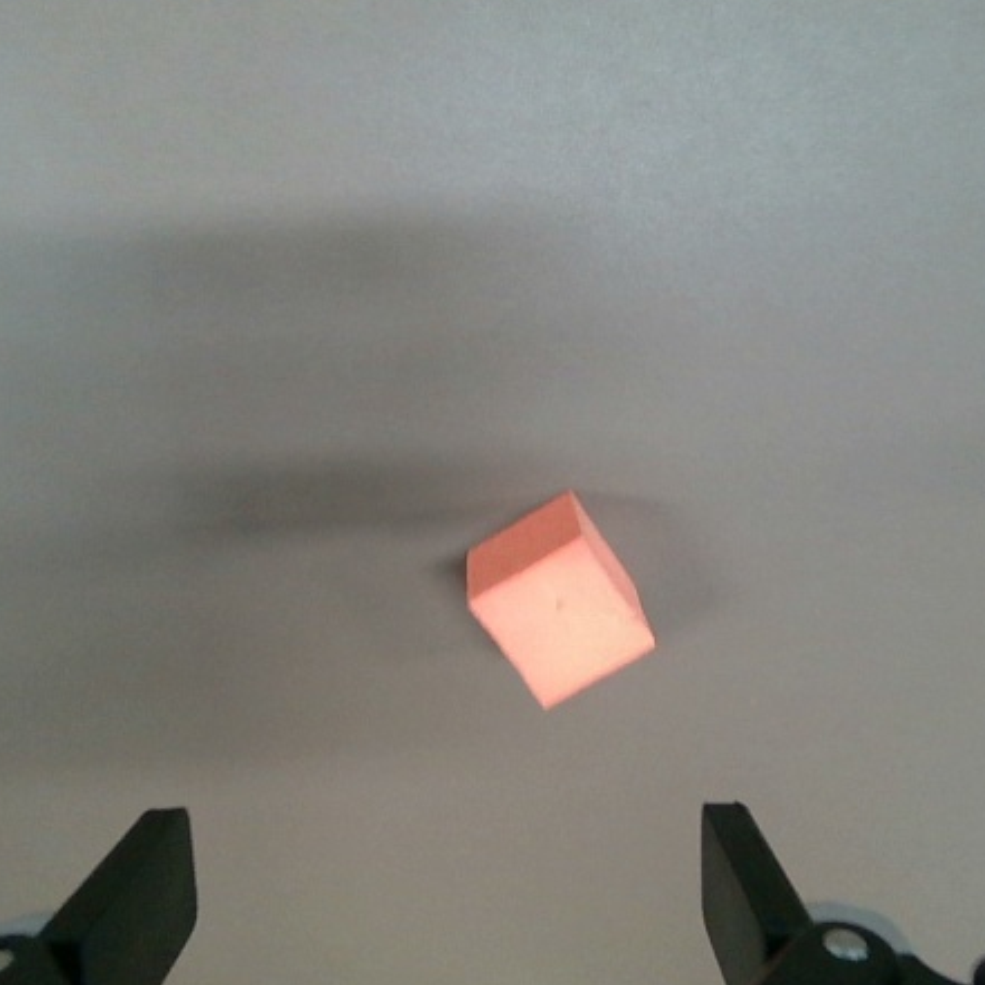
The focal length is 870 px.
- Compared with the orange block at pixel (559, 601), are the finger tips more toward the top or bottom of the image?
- bottom
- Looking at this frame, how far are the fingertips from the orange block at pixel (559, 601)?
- 21.3 cm
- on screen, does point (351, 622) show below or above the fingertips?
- above
